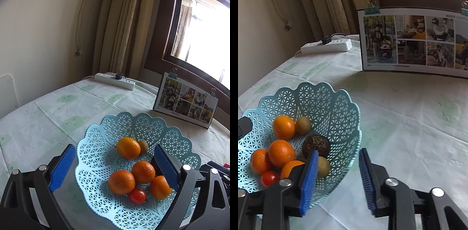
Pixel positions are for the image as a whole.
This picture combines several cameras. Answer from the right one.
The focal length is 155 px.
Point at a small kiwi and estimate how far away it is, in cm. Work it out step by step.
Position in the image: (303, 125)
Endpoints: (302, 115), (304, 135)
Size in pixels = sqrt((304 - 302)^2 + (135 - 115)^2) = 20 px
Real size ≈ 3.0 cm
Depth = focal length * real size / size in pixels = 155 * 3.0 / 20 = 23.2 cm
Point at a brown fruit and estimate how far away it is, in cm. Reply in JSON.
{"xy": [323, 167], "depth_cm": 16.9}
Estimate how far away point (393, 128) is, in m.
0.21
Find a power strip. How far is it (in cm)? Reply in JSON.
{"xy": [327, 45], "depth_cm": 47.0}
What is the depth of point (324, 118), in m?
0.24
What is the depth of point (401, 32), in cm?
27.0
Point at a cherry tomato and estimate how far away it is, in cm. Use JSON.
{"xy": [269, 178], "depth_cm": 17.4}
